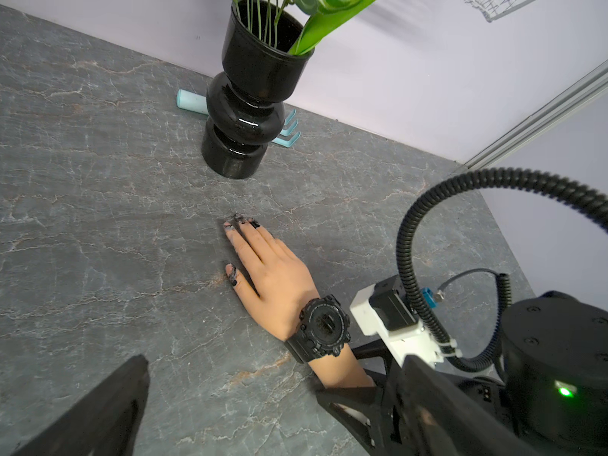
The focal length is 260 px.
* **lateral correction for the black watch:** Right
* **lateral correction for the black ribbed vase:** Left
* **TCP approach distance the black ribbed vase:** 24.5 centimetres
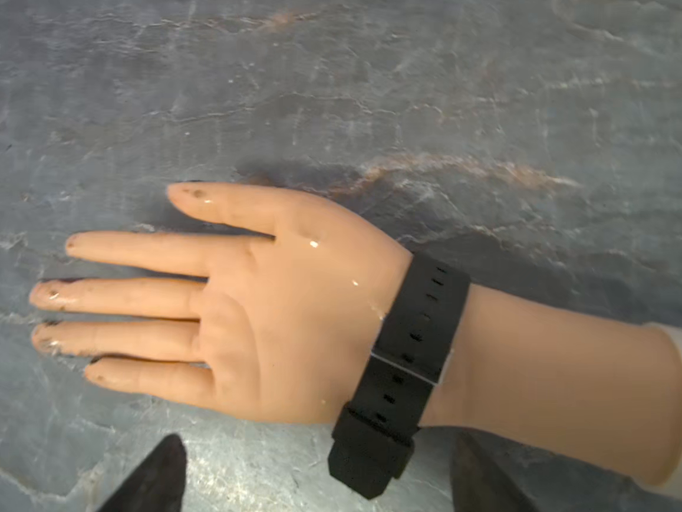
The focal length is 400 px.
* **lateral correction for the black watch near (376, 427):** Right
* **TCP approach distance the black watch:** 2.5 centimetres
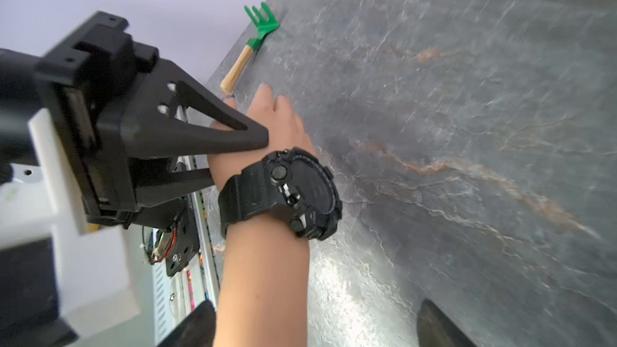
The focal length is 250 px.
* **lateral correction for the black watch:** Left
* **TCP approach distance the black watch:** 6.4 centimetres
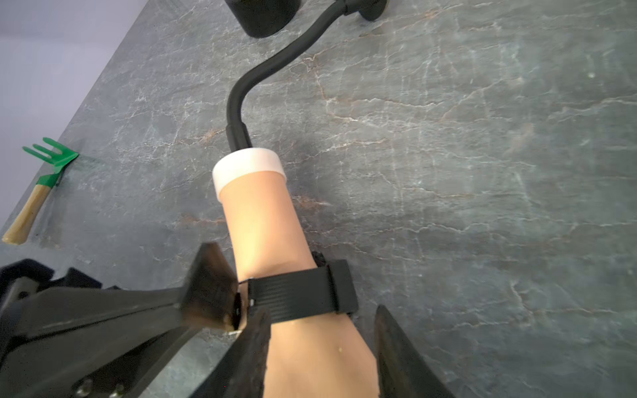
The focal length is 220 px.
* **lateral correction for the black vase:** Left
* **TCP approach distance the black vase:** 28.0 centimetres
